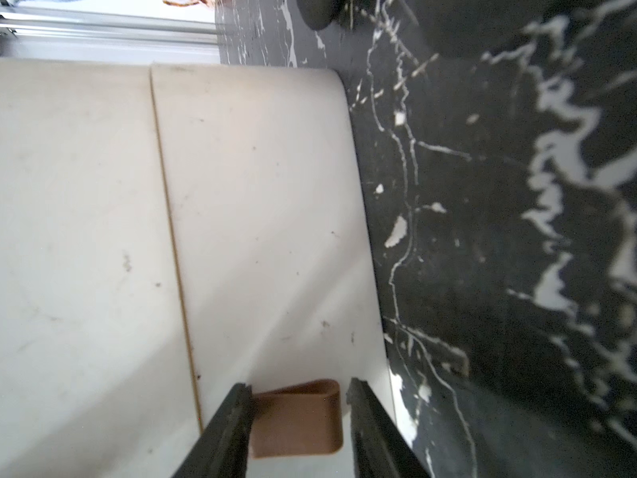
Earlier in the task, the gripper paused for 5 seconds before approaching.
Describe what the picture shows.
Two black gripper fingers are on either side of a brown tab on a white panel, next to a dark marbled surface with pale veins.

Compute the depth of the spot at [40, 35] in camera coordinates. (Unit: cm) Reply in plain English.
Measured from the camera, the spot at [40, 35] is 46.2 cm away.

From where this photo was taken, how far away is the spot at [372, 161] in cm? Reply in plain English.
The spot at [372, 161] is at a depth of 10.5 cm.

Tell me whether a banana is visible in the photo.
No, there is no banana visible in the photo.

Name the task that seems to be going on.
Grasping a brown pull tab

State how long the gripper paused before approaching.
The gripper paused for 5 seconds before approaching.

